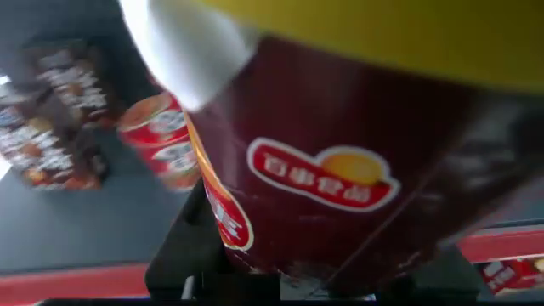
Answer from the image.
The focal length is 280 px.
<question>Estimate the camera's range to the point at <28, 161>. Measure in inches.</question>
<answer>13.2 inches</answer>
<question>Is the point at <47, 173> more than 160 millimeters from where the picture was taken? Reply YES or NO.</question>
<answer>YES</answer>
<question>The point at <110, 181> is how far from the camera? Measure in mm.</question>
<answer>385 millimeters</answer>
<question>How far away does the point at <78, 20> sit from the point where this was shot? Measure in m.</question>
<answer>0.382 meters</answer>
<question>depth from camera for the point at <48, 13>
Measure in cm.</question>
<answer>37.3 centimeters</answer>
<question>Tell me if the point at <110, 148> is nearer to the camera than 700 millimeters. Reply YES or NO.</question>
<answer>YES</answer>
